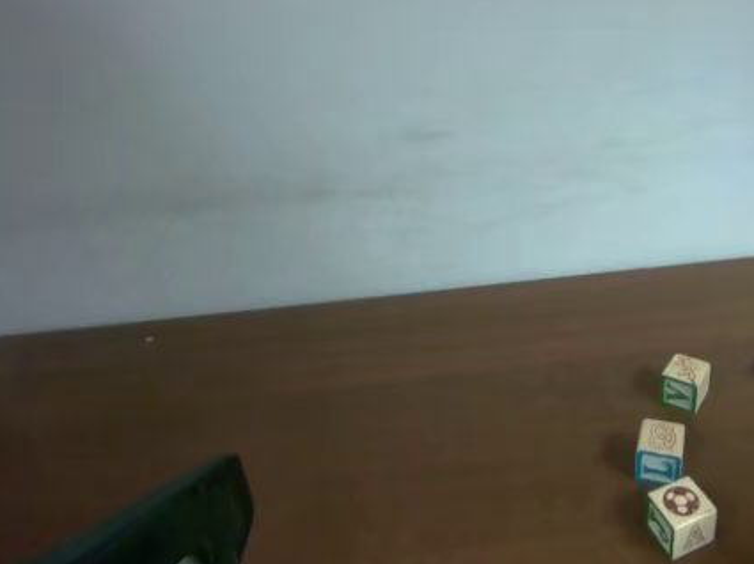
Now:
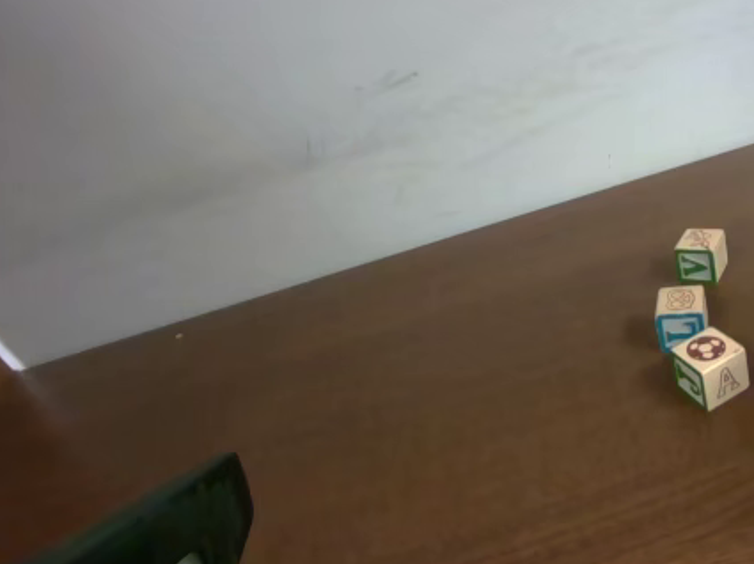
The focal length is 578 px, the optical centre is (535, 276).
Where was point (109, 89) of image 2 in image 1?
[128, 86]
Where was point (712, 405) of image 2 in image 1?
[676, 554]
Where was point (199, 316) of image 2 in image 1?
[171, 319]
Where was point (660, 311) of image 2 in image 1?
[642, 445]
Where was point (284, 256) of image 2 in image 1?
[272, 277]
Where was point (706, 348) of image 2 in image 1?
[682, 501]
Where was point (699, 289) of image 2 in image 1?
[681, 429]
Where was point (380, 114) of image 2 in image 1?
[398, 164]
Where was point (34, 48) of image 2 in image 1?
[58, 32]
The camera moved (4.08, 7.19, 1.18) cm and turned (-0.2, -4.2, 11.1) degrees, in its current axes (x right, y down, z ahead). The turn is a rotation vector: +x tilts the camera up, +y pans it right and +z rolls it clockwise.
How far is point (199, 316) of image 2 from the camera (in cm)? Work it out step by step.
Same point in image 1: (171, 319)
Lens distortion: small
With the camera's turn undone = (171, 319) rotated by (0.2, 4.2, -11.1) degrees = (242, 378)
Parallax in y = 378 − 316 = 62 px
Pixels from centre = 378 − 276 = 102 px
Depth = (focal length × move down − pixels from centre × move ahead) ÷ parallax = (578 × 7.19 − 102 × 1.18) ÷ 62 = (4155.82 − 120.36) ÷ 62 = 4035.46 ÷ 62 = 65.1 cm
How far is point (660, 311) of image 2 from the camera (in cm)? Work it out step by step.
Same point in image 1: (642, 445)
Lens distortion: small
With the camera's turn undone = (642, 445) rotated by (0.2, 4.2, -11.1) degrees = (717, 418)
Parallax in y = 418 − 311 = 107 px
Pixels from centre = 418 − 276 = 142 px
Depth = (focal length × move down − pixels from centre × move ahead) ÷ parallax = (578 × 7.19 − 142 × 1.18) ÷ 107 = (4155.82 − 167.56) ÷ 107 = 3988.26 ÷ 107 = 37.3 cm
